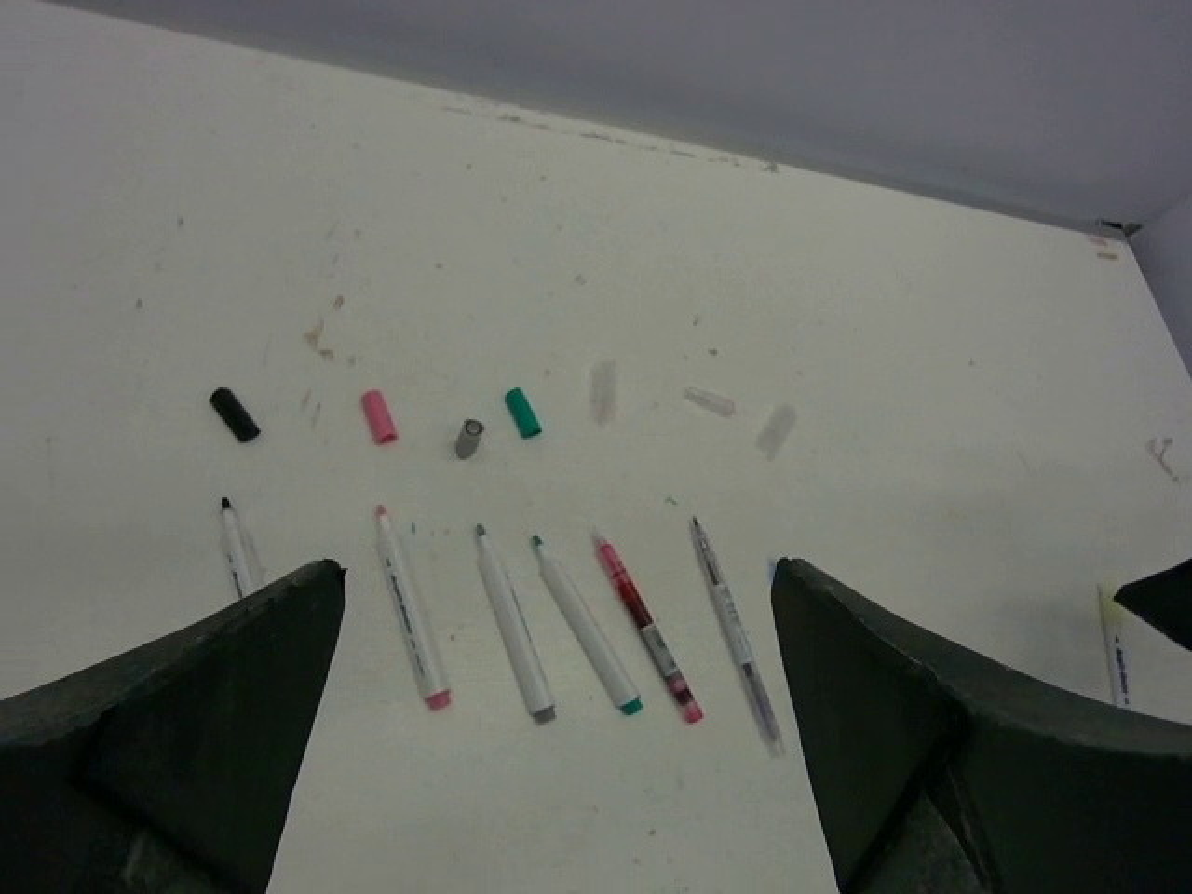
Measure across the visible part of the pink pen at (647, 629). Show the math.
Real span ≈ 12.1 cm
Edge pixels: (596, 532), (696, 721)
Apparent span = √((696 − 596)² + (721 − 532)²) = 214 px
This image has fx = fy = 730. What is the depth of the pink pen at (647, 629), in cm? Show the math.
Depth = focal length × real span ÷ apparent span = 730 × 12.1 ÷ 214 = 41.3 cm
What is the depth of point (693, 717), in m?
0.404
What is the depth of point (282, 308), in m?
0.430
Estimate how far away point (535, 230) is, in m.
0.517
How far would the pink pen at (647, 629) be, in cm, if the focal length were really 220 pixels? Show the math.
Depth = focal length × real span ÷ apparent span = 220 × 12.1 ÷ 214 = 12.4 cm
